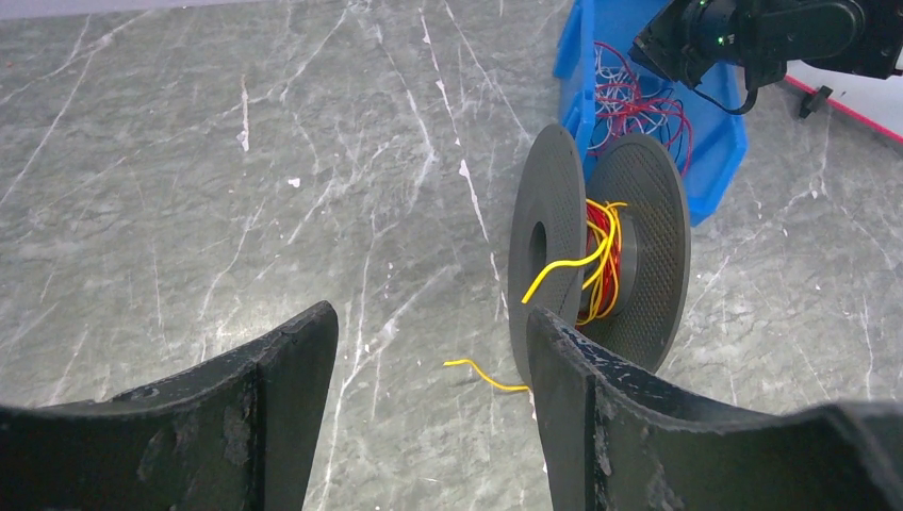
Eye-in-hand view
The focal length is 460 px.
Input: Along the gripper's pointing direction, would the grey perforated spool at [549, 207] lie beyond a 8.2 centimetres advance? True or false?
Output: true
Input: To center the gripper on the grey perforated spool at [549, 207], go left or right?
Output: right
